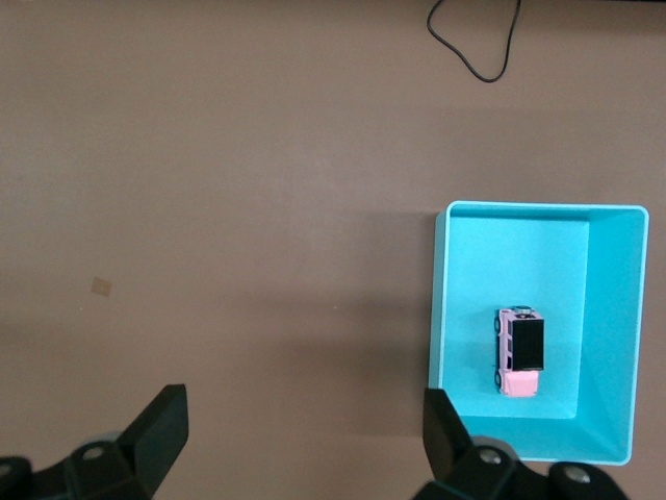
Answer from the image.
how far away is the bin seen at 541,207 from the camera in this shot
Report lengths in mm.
Close to 473 mm.
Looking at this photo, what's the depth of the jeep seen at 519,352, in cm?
It's roughly 53.6 cm from the lens.
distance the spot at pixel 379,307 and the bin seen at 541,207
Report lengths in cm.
That's roughly 25.3 cm.
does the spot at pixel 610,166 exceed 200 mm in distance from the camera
Yep
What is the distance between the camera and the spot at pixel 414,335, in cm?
The depth is 59.1 cm.
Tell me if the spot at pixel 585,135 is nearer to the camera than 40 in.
Yep
